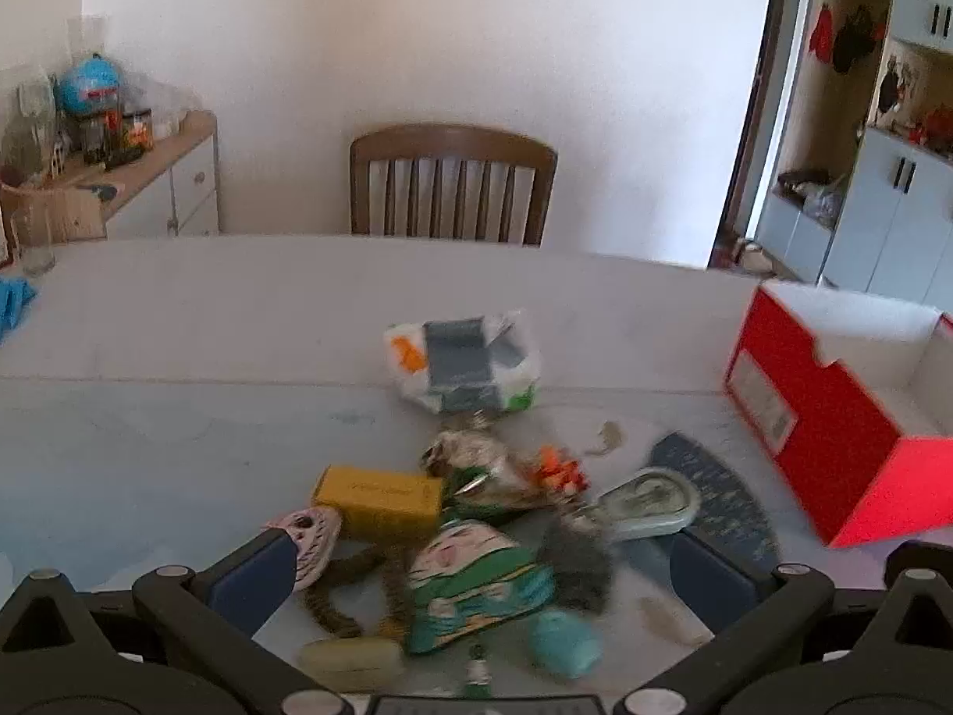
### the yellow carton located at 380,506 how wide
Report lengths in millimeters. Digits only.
41

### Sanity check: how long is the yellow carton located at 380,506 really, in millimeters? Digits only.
72

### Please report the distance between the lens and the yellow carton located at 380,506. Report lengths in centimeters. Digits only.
31.6

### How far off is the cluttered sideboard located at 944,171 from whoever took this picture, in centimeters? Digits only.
164.8

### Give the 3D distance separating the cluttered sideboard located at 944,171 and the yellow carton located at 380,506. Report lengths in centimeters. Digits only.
247.6

